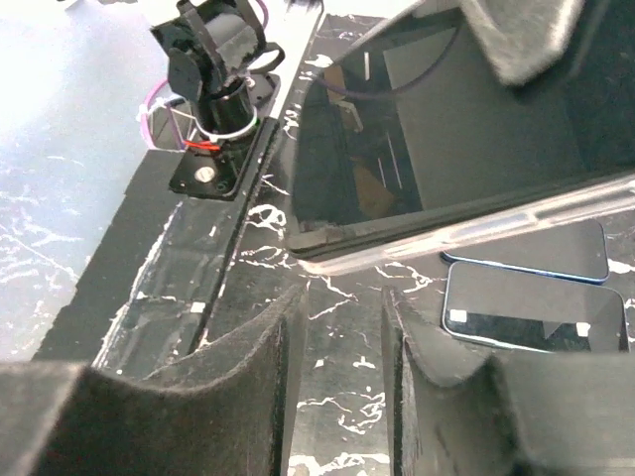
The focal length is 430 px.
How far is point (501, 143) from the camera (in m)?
0.089
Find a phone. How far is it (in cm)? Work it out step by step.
Pixel: (511, 309)
Endpoints: (446, 298), (625, 330)
Apparent size = sqrt((625 - 446)^2 + (330 - 298)^2) = 182 px
Real size: about 14.5 cm
Distance from the camera = focal length * real size / apparent size = 430 * 14.5 / 182 = 34.3 cm
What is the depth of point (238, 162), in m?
0.449
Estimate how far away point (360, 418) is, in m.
0.313
